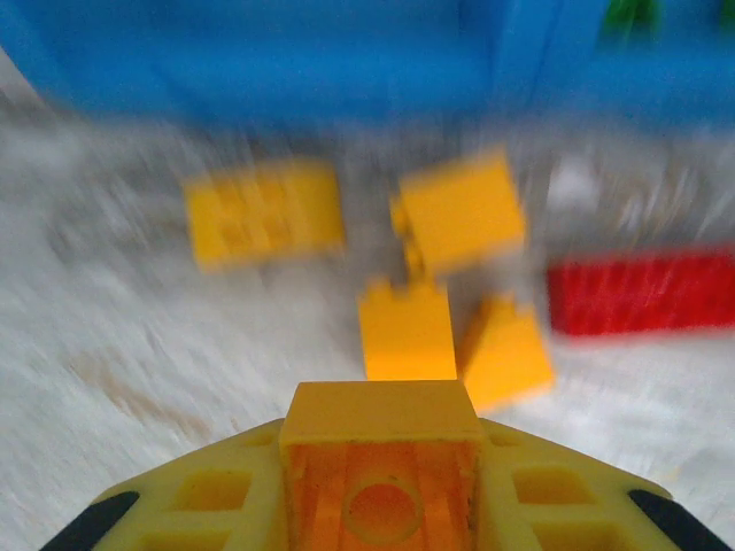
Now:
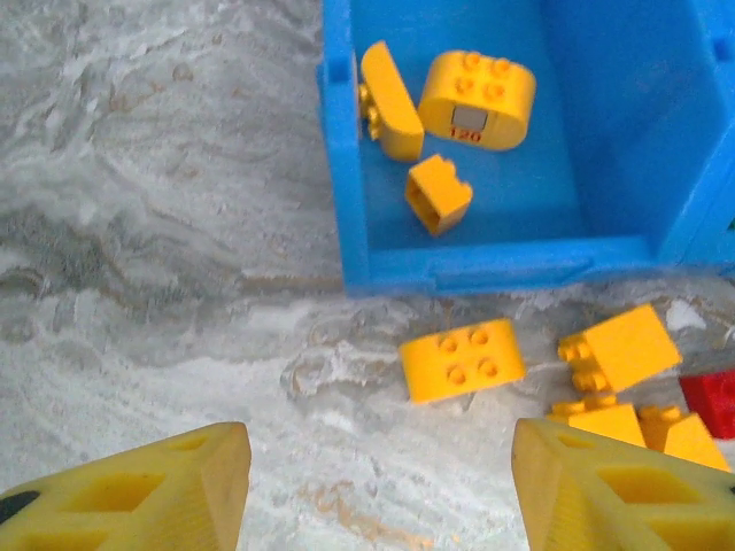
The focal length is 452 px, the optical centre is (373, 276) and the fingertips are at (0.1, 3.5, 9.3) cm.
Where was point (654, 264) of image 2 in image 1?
[492, 90]
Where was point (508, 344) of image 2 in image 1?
[317, 201]
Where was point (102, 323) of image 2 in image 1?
out of view
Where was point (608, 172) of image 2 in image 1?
out of view
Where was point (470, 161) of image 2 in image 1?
out of view
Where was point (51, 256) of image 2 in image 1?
out of view
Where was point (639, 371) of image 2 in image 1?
[465, 246]
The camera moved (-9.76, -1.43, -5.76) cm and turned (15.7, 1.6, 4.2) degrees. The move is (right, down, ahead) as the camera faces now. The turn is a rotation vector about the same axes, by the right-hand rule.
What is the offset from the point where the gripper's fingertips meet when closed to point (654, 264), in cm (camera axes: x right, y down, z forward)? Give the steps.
In image 1: (492, 90)
Lens distortion: small
Corrected for the turn = (492, 90) rotated by (-15.7, -1.6, -4.2) degrees = (462, 217)
Shift in x = 462 - 654 = -192 px
Pixels from centre = 462 - 373 = 89 px
Depth = (focal length · move right - pixels from centre · move ahead) / shift = (452 · (-9.76) - 89 · (-5.76)) / (-192) = (-4411.52 - (-512.64)) / (-192) = -3898.88 / (-192) = 20.3 cm
Right of the camera ≈ 12.8 cm
Down from the camera ≈ -0.5 cm
Offset = (right, down, depth) - fingertips = (12.8, -0.5, 20.3) - (0.1, 3.5, 9.3) = (12.7, -4.0, 11.0) cm
Is that point where the fingertips would close? no
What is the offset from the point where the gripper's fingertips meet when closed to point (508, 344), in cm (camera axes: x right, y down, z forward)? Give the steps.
In image 1: (317, 201)
Lens distortion: small
Corrected for the turn = (317, 201) rotated by (-15.7, -1.6, -4.2) degrees = (304, 330)
Shift in x = 304 - 508 = -204 px
Pixels from centre = 304 - 373 = -69 px
Depth = (focal length · move right - pixels from centre · move ahead) / shift = (452 · (-9.76) - (-69) · (-5.76)) / (-204) = (-4411.52 - 397.44) / (-204) = -4808.96 / (-204) = 23.6 cm
Right of the camera = (x - centre x) · depth / focal length = (508 - 373) · 23.6 / 452 = 7.0 cm
Down from the camera = (y - centre y) · depth / focal length = (344 - 276) · 23.6 / 452 = 3.6 cm
Offset = (right, down, depth) - fingertips = (7.0, 3.6, 23.6) - (0.1, 3.5, 9.3) = (6.9, 0.1, 14.3) cm
Is that point where the fingertips would close? no
